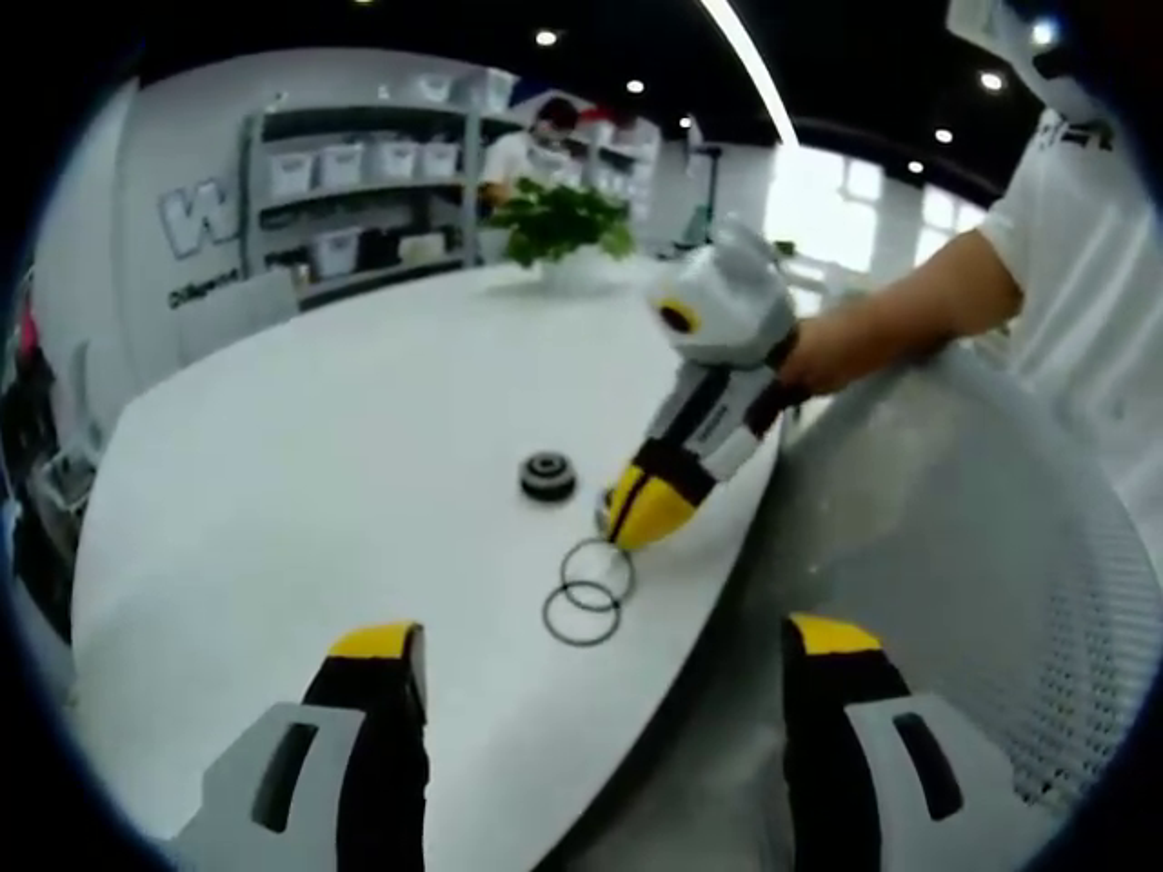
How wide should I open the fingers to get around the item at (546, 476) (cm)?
4.0 cm.
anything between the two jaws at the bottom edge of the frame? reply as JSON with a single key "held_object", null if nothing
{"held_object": null}
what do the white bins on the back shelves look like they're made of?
They look like they're made of plastic.
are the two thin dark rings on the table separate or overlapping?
The two rings are overlapping.
